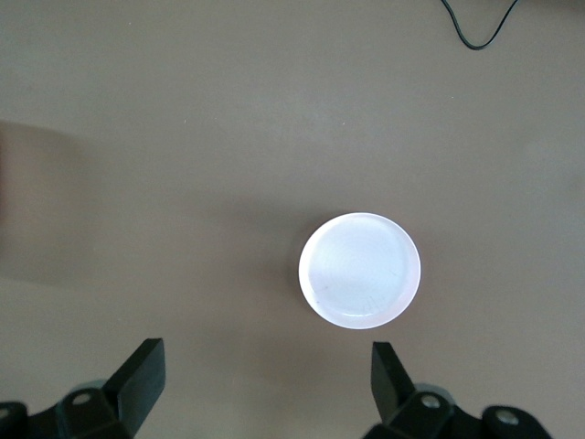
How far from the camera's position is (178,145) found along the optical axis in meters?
0.548

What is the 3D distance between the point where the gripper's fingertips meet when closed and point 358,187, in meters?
0.407

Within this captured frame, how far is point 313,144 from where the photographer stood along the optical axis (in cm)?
53.4

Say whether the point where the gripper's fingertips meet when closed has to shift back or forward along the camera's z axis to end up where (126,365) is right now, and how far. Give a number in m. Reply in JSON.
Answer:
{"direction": "back", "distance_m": 0.040}

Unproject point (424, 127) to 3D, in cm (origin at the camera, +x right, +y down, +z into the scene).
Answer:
(19.2, -13.8, 52.0)

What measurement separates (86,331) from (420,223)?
1.942 feet

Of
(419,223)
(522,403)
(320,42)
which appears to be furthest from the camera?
(522,403)

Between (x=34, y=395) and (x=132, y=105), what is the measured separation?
552 millimetres

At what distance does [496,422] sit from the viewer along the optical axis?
94 millimetres

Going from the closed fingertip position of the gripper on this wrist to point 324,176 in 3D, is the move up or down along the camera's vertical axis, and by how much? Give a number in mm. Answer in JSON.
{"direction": "up", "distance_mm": 127}

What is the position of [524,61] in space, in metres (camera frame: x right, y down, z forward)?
(0.326, -0.226, 0.497)

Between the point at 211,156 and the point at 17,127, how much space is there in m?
0.318

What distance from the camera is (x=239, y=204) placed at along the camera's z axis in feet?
1.826

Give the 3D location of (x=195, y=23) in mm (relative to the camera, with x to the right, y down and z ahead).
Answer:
(-147, -291, 516)

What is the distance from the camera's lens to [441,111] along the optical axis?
0.515 m

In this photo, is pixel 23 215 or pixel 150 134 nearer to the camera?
pixel 150 134

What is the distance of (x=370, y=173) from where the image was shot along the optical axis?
536mm

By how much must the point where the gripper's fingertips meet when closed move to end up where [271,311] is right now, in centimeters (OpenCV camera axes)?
(-2.8, 8.9, 41.9)

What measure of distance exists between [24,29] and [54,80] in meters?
0.083

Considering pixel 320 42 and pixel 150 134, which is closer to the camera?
pixel 320 42

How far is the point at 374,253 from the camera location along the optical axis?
549 mm

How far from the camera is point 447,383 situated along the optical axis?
1.916 ft

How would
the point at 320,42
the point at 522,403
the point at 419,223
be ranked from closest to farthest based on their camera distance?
the point at 320,42, the point at 419,223, the point at 522,403

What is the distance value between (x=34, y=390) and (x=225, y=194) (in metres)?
0.512

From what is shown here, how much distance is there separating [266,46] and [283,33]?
0.101ft

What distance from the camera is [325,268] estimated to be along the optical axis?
1.829 ft

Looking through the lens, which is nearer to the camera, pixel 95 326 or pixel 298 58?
pixel 298 58
